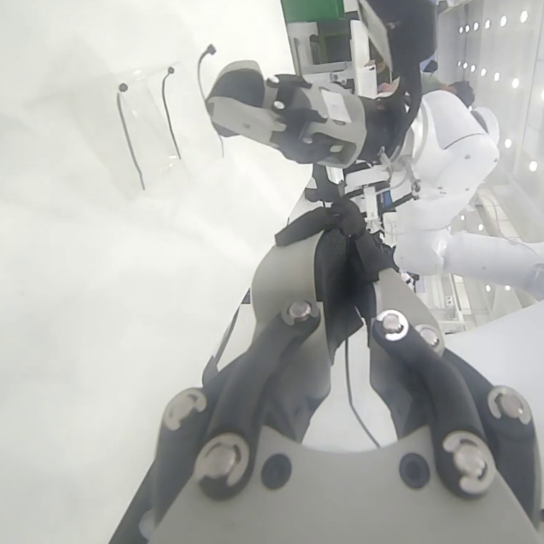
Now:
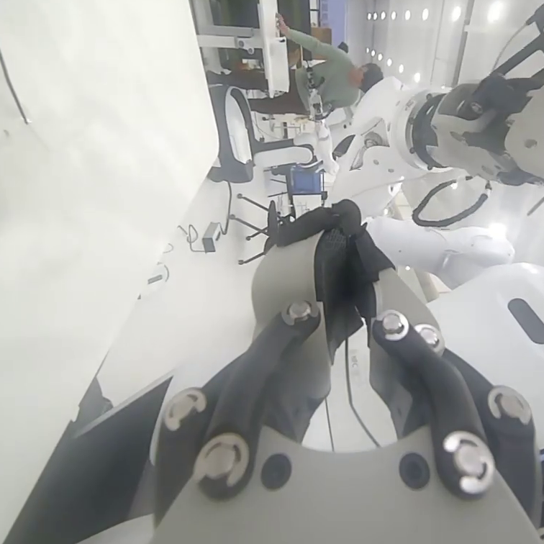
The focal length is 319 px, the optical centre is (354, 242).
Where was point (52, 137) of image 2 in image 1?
[195, 167]
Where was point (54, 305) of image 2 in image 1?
[192, 290]
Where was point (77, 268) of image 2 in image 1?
[207, 264]
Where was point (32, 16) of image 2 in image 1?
[186, 84]
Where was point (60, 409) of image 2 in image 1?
[192, 369]
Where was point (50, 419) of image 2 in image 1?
[186, 375]
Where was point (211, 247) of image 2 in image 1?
hidden
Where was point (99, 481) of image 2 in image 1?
hidden
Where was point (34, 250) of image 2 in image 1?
[181, 248]
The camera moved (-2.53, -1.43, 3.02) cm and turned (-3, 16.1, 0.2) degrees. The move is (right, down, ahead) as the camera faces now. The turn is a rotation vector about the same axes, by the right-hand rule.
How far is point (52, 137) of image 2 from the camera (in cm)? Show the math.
In image 1: (195, 167)
Lens distortion: small
Corrected for the turn = (195, 167) rotated by (3, -16.1, -0.2) degrees = (56, 131)
Parallax in y = 131 - 137 = -6 px, too small to triangulate
Depth ≈ 27.4 cm
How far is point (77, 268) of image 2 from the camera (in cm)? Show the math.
In image 1: (207, 264)
Lens distortion: small
Corrected for the turn = (207, 264) rotated by (3, -16.1, -0.2) degrees = (79, 251)
Parallax in y = 251 - 268 = -17 px
Pixels from centre = 251 - 242 = 9 px
Depth = (focal length · move down - pixels from centre · move ahead) / parallax = (319 · (-1.43) - 9 · 3.02) / (-17) = (-456.17 - 27.18) / (-17) = -483.35 / (-17) = 28.4 cm
